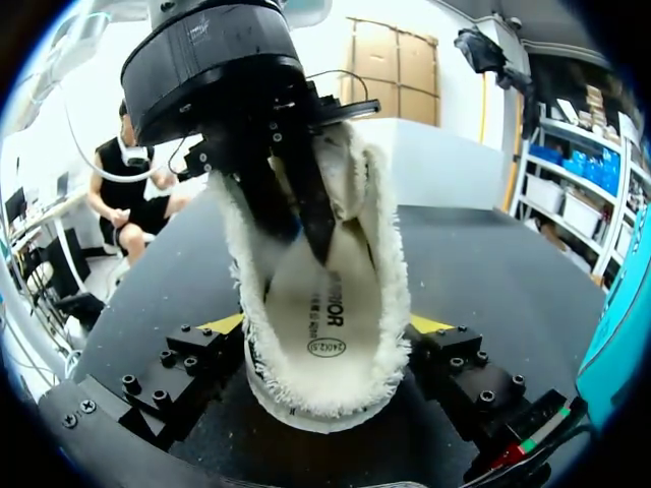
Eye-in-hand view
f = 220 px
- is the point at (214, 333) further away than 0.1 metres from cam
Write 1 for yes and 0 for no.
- 0
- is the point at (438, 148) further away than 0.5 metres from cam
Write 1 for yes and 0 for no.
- 0
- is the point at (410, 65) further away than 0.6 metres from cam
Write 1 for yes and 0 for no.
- 1
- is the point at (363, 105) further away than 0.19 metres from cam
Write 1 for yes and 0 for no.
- 0
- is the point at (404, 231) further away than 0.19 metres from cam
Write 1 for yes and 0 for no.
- 1
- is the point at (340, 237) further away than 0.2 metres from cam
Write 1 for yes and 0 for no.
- 0
